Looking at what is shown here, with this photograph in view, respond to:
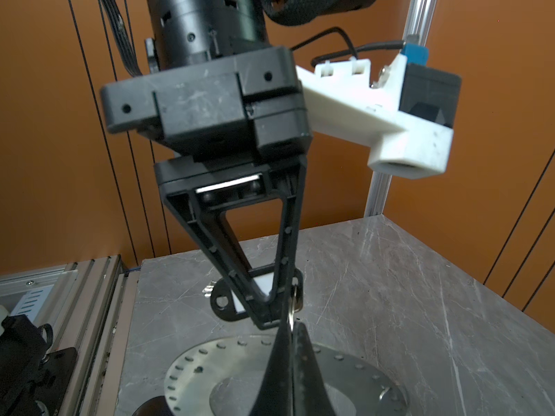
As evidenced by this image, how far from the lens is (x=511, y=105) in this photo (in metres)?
0.419

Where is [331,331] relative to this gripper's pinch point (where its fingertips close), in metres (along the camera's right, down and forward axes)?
(0.089, 0.150, 0.306)

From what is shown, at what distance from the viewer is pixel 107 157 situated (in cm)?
46.6

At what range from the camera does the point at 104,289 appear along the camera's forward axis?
18.53 inches

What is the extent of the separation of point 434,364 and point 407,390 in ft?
0.225

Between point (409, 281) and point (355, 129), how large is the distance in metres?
0.503

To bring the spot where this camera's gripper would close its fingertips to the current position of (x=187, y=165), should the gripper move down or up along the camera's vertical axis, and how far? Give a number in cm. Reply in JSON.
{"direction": "up", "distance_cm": 6.5}

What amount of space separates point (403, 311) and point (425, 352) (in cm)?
7.4

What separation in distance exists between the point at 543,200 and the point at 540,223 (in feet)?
0.130

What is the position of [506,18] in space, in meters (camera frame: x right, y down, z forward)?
(0.438, -0.340, 0.409)

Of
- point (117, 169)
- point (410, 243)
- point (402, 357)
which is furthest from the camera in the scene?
point (410, 243)

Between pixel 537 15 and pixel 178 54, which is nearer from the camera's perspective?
pixel 178 54

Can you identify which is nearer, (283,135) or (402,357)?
(283,135)

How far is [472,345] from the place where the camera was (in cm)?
38.6

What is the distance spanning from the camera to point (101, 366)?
14.55 inches

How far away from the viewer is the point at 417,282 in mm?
505

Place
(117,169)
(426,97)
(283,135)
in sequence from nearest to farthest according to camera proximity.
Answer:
(283,135) → (426,97) → (117,169)

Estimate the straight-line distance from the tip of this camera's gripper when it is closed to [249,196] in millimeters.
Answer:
58

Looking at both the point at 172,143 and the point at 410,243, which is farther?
the point at 410,243

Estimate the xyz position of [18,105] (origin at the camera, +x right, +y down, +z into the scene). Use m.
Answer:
(-0.411, -0.154, 0.394)

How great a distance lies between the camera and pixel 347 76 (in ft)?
0.387

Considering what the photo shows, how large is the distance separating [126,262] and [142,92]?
597 mm

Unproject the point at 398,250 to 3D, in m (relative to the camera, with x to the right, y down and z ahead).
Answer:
(0.322, 0.105, 0.604)

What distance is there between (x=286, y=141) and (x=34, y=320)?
548mm

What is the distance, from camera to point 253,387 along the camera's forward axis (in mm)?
330

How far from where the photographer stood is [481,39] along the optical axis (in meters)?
0.447

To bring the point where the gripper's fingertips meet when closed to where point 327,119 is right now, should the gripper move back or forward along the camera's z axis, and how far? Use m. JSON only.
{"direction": "forward", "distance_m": 0.021}
